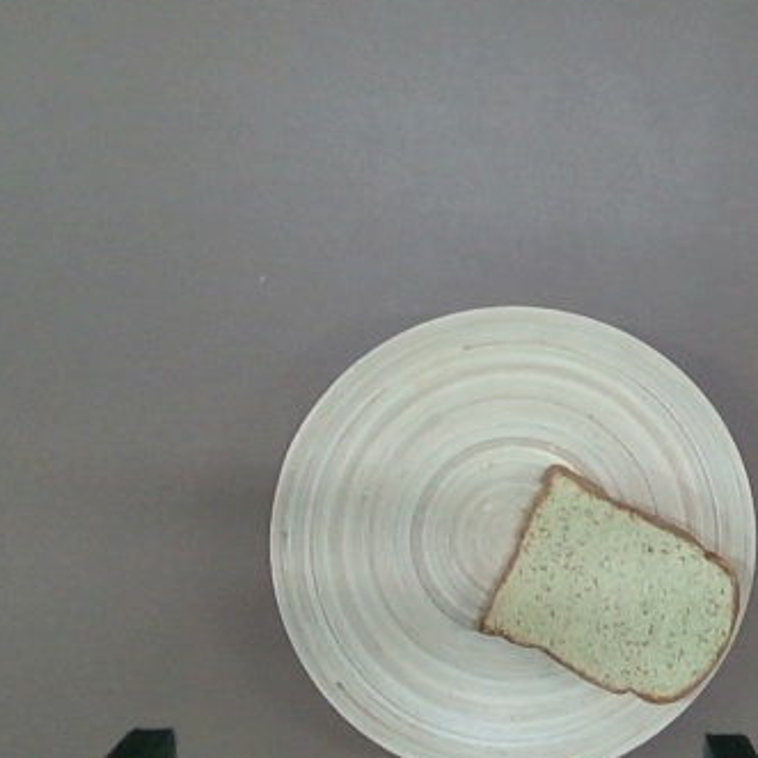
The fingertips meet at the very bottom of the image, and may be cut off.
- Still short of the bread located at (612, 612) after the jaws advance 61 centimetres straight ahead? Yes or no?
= No.
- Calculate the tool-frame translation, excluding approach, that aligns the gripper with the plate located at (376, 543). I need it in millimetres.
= left 68, then down 55
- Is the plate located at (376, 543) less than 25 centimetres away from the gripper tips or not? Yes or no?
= No.
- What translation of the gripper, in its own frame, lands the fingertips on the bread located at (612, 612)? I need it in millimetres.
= right 80, then down 93, then forward 378
